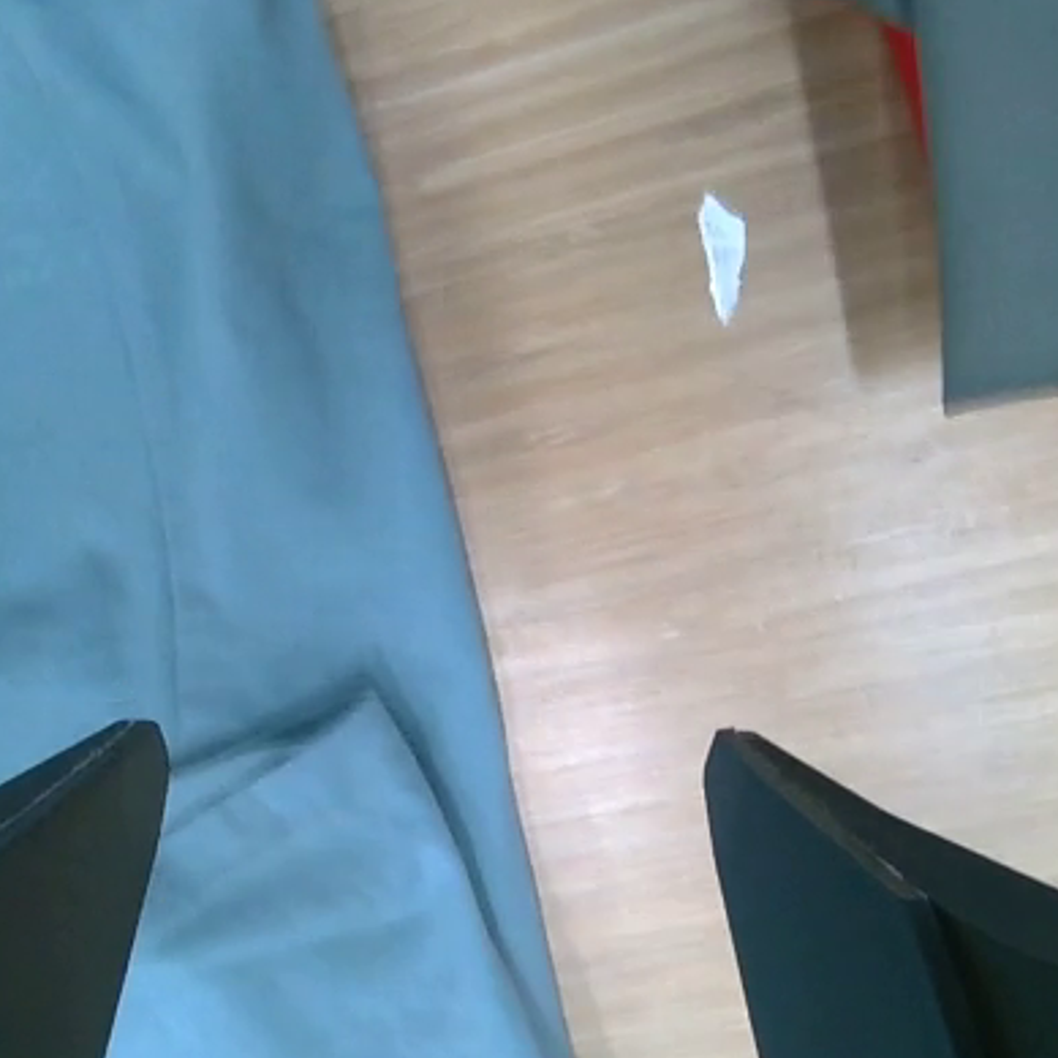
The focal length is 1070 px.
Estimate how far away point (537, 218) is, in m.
0.252
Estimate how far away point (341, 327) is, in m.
0.264
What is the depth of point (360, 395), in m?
0.269
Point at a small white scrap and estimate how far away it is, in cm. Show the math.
Position in the image: (724, 227)
Opposite edges: (723, 205), (723, 322)
Apparent size = 322 - 205 = 117 px
Real size ~ 2.7 cm
Distance = focal length * real size / apparent size = 1070 * 2.7 / 117 = 24.7 cm
